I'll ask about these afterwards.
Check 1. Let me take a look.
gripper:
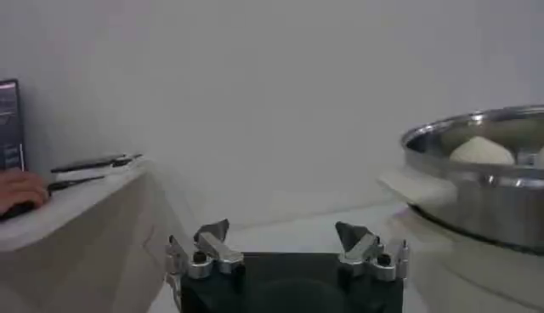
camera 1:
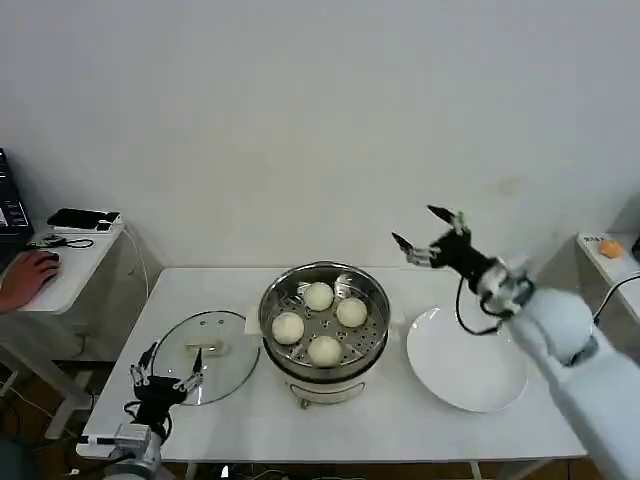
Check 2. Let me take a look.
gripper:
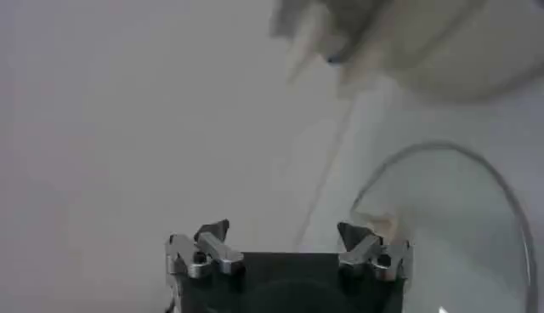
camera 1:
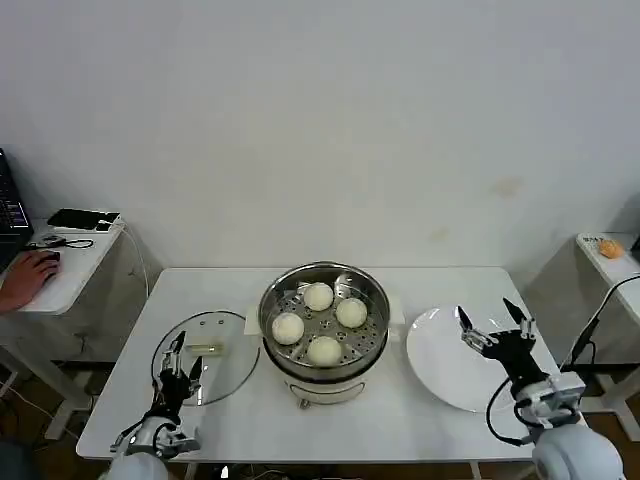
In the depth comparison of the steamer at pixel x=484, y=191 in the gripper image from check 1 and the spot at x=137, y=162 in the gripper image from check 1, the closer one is the steamer at pixel x=484, y=191 in the gripper image from check 1.
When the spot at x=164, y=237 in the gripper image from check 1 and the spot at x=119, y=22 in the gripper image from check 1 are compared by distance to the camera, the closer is the spot at x=119, y=22 in the gripper image from check 1.
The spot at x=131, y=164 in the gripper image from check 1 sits sixty-two centimetres from the camera.
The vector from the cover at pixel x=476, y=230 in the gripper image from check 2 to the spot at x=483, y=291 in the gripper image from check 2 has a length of five centimetres.
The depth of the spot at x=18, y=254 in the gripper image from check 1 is seventy-five centimetres.
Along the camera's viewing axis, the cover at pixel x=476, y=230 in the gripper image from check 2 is twenty-four centimetres out.
